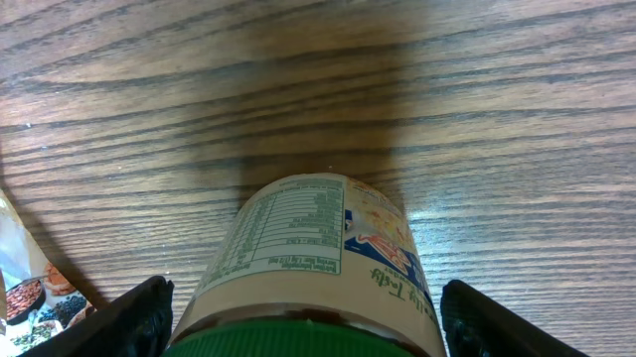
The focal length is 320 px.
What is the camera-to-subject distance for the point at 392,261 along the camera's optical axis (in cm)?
7.5

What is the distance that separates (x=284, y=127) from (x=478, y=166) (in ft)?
0.212

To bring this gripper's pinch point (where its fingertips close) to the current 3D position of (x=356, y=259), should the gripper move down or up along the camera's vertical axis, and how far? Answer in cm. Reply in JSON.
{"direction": "up", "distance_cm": 1.7}

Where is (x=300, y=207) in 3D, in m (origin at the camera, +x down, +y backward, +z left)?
(0.008, -0.086, 0.004)

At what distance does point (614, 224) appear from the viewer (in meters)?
0.110

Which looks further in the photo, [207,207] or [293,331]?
[207,207]

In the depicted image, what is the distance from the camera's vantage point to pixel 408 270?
0.078m

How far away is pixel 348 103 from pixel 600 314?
13.5 cm

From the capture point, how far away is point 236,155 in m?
0.111

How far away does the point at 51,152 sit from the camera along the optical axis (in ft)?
0.384

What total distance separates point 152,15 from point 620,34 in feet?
0.424

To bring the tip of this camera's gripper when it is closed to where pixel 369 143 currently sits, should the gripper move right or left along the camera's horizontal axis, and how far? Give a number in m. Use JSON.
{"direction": "right", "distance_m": 0.018}

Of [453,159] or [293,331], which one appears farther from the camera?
[453,159]

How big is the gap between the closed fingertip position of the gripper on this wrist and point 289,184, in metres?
0.034

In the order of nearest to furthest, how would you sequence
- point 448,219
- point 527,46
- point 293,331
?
point 293,331 → point 527,46 → point 448,219

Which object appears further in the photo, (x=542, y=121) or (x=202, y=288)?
(x=542, y=121)

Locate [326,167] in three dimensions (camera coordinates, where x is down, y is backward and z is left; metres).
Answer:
(-0.003, -0.110, -0.004)

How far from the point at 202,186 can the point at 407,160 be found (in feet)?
0.241

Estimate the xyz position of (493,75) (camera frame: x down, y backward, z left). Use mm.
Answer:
(-29, -92, -52)

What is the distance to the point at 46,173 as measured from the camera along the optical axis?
12.1 cm

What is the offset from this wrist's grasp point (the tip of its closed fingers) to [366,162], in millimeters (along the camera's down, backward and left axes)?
(-40, -13, -17)

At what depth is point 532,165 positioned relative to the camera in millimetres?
103

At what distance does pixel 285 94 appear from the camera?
10.0 centimetres

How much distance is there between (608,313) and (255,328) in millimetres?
150

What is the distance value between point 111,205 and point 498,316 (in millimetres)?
134

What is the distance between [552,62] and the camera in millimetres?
89

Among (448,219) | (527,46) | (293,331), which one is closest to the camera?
(293,331)
